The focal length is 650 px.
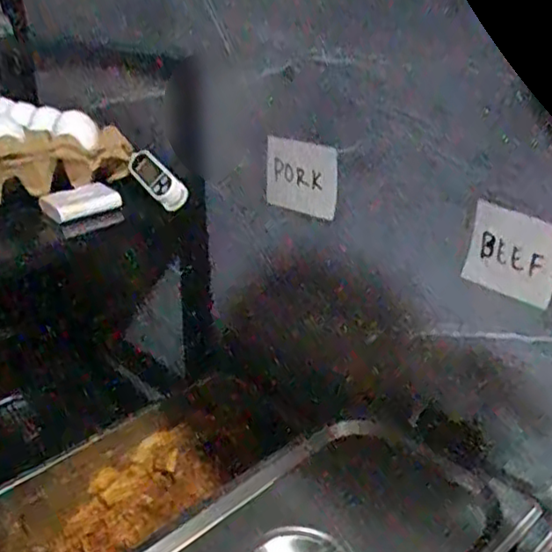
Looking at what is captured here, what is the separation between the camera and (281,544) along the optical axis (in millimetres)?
438

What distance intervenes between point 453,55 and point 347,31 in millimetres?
78

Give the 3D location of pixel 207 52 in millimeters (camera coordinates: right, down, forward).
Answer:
(-62, -200, 587)

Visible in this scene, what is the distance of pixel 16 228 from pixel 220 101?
218 millimetres

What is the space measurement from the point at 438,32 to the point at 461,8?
0.019 metres

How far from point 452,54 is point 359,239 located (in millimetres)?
156

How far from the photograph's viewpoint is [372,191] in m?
0.494

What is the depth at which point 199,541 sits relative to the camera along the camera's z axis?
434 millimetres

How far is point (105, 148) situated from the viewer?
617 millimetres

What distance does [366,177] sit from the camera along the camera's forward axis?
0.493 m

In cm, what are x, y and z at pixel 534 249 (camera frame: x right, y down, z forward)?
(15.6, -1.6, 39.5)

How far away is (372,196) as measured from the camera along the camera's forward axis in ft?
1.627

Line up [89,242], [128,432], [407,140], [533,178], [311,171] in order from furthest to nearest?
[128,432] → [89,242] → [311,171] → [407,140] → [533,178]

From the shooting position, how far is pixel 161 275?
0.631 meters

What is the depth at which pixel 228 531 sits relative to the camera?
1.445 ft

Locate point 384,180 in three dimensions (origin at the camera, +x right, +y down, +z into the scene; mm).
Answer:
(81, -71, 486)

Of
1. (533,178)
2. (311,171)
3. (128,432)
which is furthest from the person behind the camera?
(128,432)

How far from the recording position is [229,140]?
2.055ft

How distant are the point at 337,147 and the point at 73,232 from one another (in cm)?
23.3

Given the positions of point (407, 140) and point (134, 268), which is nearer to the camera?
point (407, 140)

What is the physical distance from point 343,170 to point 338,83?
6.3 cm

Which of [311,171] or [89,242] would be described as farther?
[89,242]

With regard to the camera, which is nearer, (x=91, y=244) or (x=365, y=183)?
(x=365, y=183)
